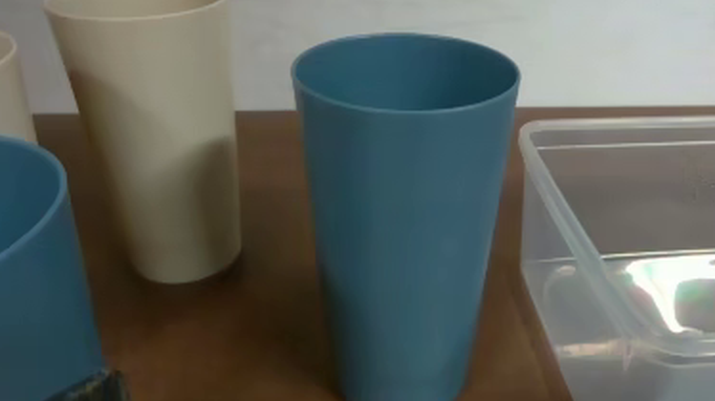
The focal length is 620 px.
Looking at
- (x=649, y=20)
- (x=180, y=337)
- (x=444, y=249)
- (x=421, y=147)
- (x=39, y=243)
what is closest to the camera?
(x=39, y=243)

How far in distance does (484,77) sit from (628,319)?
11.5 centimetres

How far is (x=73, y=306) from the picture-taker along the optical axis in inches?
6.59

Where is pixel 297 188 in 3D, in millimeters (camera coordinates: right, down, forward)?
(-44, -10, 487)

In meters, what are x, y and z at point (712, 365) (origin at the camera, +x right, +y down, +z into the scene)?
(0.126, 0.059, 0.208)

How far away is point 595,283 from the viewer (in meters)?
0.24

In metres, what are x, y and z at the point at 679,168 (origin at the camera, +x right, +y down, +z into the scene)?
(0.201, -0.020, 0.363)

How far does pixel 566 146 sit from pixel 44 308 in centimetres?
28.3

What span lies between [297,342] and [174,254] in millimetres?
94

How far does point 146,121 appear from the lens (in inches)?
13.03

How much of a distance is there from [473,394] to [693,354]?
0.13 meters

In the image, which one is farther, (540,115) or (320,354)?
(540,115)

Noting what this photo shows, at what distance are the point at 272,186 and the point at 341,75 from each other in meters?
0.23

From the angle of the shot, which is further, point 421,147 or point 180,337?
point 180,337

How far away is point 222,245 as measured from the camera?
1.302 ft

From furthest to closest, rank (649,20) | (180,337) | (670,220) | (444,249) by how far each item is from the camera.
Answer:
(649,20) > (670,220) > (180,337) > (444,249)

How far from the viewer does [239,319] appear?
365mm

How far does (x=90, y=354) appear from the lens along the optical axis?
18.0 centimetres

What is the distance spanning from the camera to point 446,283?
0.829 ft

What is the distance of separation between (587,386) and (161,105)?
250mm

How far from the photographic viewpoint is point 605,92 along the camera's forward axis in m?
0.62

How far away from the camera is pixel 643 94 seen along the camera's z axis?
2.054 ft

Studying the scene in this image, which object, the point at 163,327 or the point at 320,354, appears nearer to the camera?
the point at 320,354
